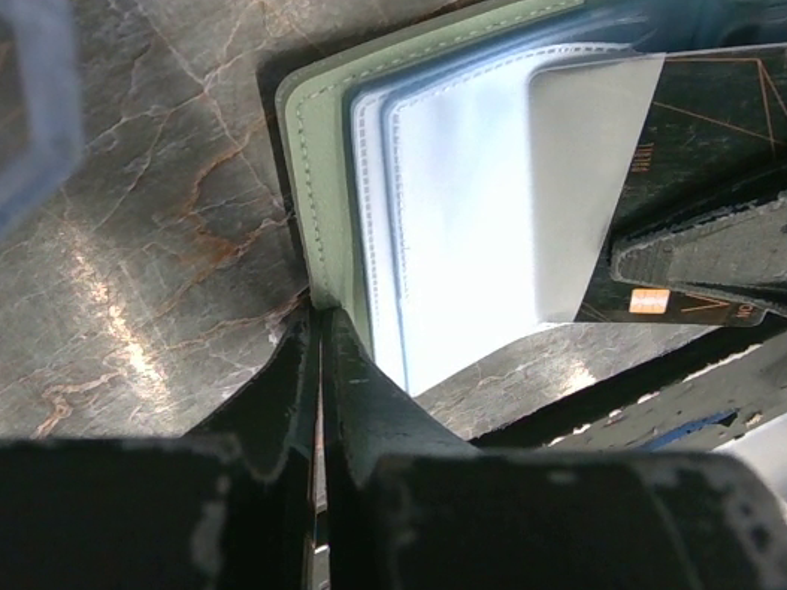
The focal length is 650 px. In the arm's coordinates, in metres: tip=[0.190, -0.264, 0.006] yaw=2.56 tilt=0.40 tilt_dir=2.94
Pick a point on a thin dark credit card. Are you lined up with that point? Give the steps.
Thin dark credit card: pixel (753, 102)
Where the gripper would land: (317, 315)
Offset right in the picture ≈ 0.077 m
Offset up in the picture ≈ 0.054 m
Picture right, in the arm's axes = (cos(yaw), sin(yaw)) = (cos(2.56), sin(2.56)) = (-0.836, 0.549)
Picture up, in the arm's axes = (-sin(yaw), cos(yaw)) = (-0.549, -0.836)
Move = offset right × picture right + offset up × picture up = 0.077 × (-0.836, 0.549) + 0.054 × (-0.549, -0.836) = (-0.094, -0.003) m
Goal = tip + move = (0.190, -0.264) + (-0.094, -0.003) = (0.096, -0.267) m
Length of the move = √((-0.094)² + (-0.003)²) = 0.094 m
Lined up (within 0.02 m)? 0.094 ≥ 0.02, so no
